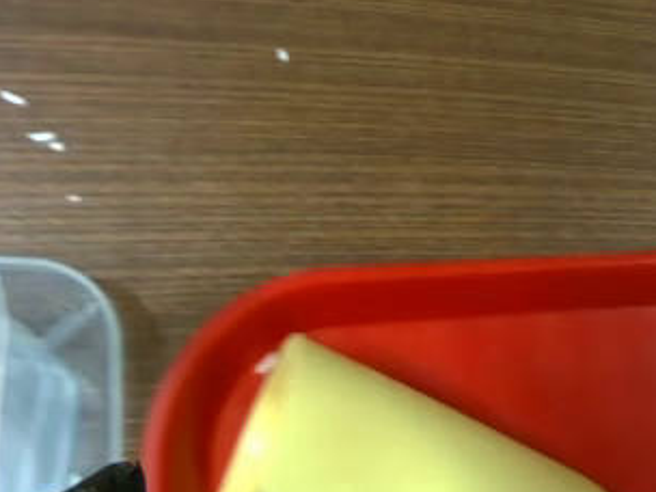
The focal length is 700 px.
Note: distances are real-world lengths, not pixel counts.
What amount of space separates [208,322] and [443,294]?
0.065 m

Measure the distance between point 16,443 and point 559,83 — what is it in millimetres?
195

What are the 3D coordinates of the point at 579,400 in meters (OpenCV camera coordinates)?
(0.076, 0.046, 0.202)

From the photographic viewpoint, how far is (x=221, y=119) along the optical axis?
21.9cm

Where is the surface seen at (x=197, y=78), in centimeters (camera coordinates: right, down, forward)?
(-3.9, -5.1, 22.2)

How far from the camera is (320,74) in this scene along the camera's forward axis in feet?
0.741

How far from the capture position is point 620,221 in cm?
21.9

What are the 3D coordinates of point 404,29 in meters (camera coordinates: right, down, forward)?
(0.026, -0.072, 0.233)

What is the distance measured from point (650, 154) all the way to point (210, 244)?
0.485ft

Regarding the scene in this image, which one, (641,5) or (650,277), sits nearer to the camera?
(650,277)

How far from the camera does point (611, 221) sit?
0.719 ft

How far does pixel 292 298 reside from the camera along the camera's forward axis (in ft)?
0.632

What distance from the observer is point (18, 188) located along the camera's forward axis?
0.208 m

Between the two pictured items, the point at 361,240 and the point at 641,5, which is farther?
the point at 641,5

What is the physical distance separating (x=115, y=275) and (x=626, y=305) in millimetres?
152

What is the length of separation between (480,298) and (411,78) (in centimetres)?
7.6

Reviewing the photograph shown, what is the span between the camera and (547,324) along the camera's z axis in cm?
20.8

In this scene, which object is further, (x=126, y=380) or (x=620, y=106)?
(x=620, y=106)

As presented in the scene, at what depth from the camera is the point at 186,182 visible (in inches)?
8.38

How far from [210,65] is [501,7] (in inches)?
3.97

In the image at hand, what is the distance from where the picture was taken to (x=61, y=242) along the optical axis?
0.205 m
